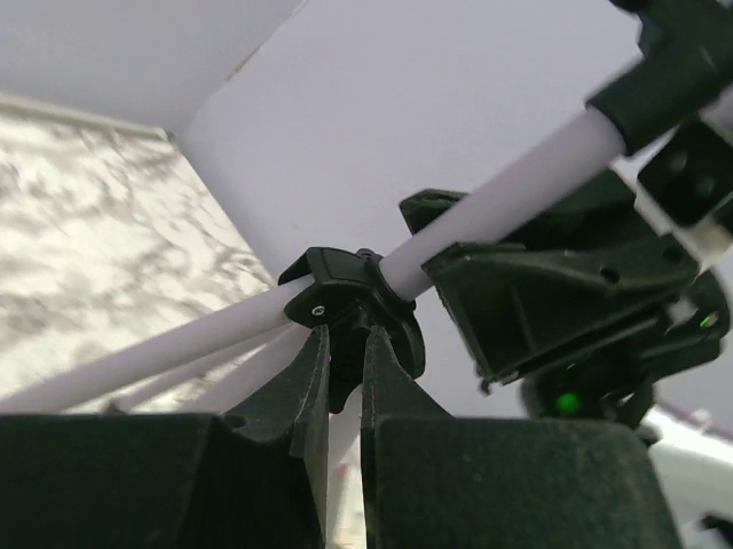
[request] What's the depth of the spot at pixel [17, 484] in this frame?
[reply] Approximately 31 millimeters.
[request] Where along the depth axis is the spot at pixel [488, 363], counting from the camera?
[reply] 191 millimeters.
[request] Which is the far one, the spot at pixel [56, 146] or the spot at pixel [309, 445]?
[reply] I think the spot at pixel [56, 146].
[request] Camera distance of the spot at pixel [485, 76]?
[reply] About 643 millimeters from the camera.
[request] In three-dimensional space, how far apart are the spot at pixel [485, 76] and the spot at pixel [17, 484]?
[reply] It comes to 711 millimeters.
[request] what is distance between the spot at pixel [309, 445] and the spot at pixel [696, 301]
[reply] 276 millimeters or so.
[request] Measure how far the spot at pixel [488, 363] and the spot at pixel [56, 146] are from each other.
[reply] Close to 564 millimeters.
